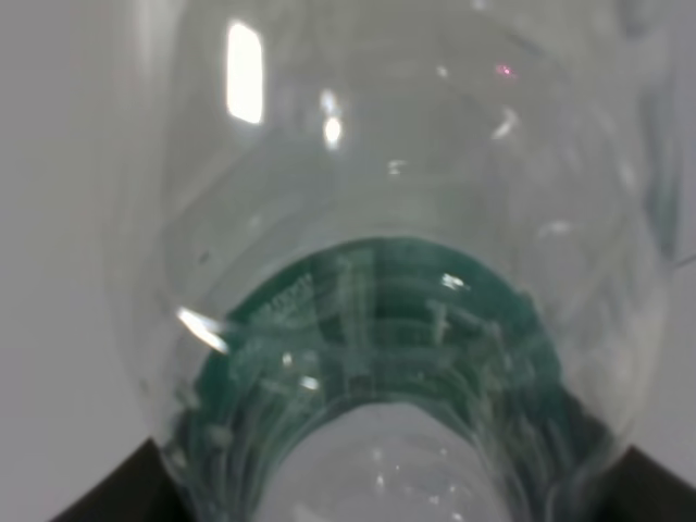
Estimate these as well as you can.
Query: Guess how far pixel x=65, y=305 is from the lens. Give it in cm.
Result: 30.9 cm
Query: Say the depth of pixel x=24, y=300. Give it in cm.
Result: 30.7 cm
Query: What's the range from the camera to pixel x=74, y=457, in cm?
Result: 31.8 cm
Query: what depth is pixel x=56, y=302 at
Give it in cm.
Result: 30.9 cm
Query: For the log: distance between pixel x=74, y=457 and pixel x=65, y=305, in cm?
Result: 7.4 cm
